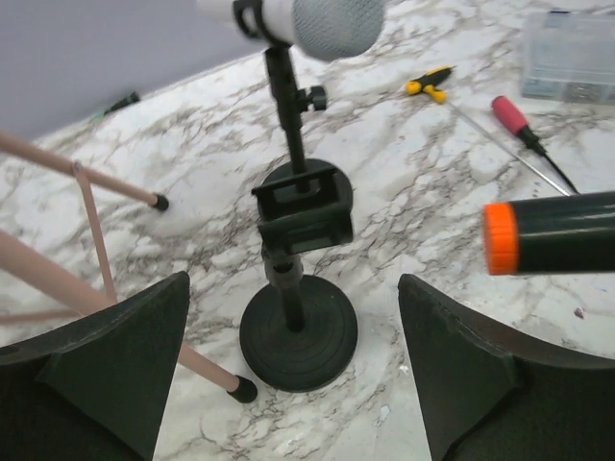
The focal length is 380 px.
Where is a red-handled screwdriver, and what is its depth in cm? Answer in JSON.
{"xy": [511, 117], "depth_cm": 46.2}
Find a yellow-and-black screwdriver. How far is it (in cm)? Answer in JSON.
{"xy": [432, 79], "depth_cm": 52.2}
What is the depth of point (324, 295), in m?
0.37
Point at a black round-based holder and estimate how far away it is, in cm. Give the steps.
Location: (298, 330)
Edge pixels: (293, 71), (300, 391)
Span in pixels = √((300 - 293)² + (391 - 71)²) = 320 px
Real span ≈ 26.8 cm
Distance from the camera = focal length · real span / span in pixels = 380 · 26.8 / 320 = 31.8 cm
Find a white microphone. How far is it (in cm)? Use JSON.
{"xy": [330, 29], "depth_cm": 18.9}
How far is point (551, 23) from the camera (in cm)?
51.0
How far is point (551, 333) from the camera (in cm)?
33.9
